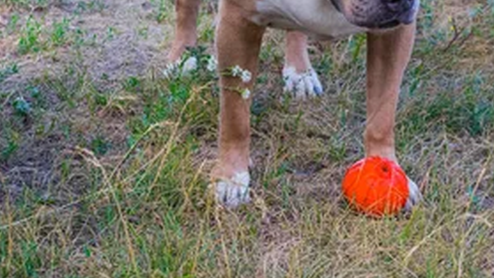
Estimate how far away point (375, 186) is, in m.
3.650
